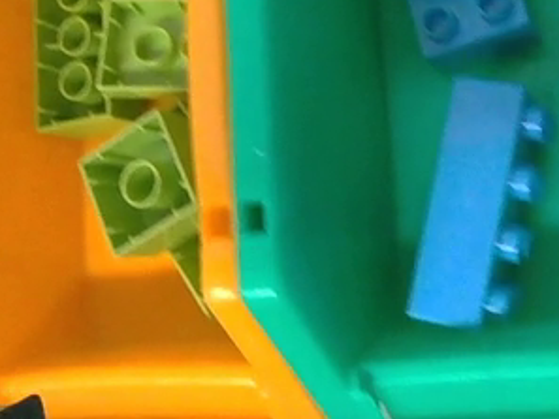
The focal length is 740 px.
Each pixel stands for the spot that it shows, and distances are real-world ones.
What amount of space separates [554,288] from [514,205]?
0.103 feet

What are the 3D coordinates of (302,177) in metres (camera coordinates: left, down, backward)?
(-0.006, -0.007, -0.169)

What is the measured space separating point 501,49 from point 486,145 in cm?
4.0

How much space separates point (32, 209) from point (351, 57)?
0.412ft

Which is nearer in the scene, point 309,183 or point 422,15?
point 309,183

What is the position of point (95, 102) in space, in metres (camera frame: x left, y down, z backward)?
(0.062, -0.037, -0.262)

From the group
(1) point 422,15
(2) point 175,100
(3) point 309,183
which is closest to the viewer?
(3) point 309,183

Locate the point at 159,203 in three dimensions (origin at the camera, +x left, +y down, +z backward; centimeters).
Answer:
(3.3, -0.2, -21.6)

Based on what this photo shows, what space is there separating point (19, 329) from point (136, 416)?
0.054 m

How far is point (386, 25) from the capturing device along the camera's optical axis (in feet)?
0.750

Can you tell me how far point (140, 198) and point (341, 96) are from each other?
0.220 feet

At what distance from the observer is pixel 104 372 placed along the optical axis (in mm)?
222

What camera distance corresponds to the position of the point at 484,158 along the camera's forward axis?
0.595 ft

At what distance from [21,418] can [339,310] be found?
0.093 meters

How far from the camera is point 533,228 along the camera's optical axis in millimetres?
205

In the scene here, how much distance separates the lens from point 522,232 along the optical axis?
0.603 feet

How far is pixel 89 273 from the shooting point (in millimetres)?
280

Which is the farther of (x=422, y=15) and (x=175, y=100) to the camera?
(x=175, y=100)

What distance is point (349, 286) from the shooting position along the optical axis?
185 mm

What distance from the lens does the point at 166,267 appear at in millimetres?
265

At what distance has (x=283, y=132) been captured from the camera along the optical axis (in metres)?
0.164

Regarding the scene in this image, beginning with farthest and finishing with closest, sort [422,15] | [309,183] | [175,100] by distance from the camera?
[175,100], [422,15], [309,183]
